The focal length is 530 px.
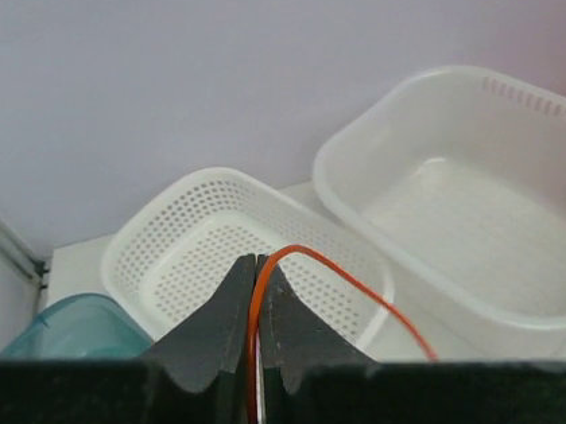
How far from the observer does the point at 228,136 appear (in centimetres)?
72.3

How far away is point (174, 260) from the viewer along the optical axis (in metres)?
0.761

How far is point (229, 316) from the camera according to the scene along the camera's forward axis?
9.6 cm

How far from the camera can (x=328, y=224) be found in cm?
64.7

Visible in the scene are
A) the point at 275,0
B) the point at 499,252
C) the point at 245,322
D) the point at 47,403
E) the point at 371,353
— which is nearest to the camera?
the point at 47,403

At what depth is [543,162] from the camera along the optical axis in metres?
0.676

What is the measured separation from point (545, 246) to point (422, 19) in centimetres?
32.0

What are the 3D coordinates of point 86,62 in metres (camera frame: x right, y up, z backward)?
(-0.227, 0.173, -0.598)

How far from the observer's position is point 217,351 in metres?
0.080

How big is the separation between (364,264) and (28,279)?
1.811ft

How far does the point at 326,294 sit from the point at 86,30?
0.424m

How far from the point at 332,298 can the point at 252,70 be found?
30.2 centimetres

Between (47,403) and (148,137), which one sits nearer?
(47,403)

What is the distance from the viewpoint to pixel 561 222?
683mm

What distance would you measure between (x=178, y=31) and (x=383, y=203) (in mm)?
362

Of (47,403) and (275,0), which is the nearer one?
(47,403)

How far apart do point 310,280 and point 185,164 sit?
0.789 ft

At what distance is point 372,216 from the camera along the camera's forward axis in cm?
74.6

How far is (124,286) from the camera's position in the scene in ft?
2.263

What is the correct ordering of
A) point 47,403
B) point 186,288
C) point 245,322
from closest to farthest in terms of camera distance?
point 47,403
point 245,322
point 186,288

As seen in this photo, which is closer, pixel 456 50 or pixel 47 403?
pixel 47 403

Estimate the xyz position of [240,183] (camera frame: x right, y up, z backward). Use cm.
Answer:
(-6.0, 4.0, -73.8)

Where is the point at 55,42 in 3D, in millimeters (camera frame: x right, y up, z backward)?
(-253, 189, -572)
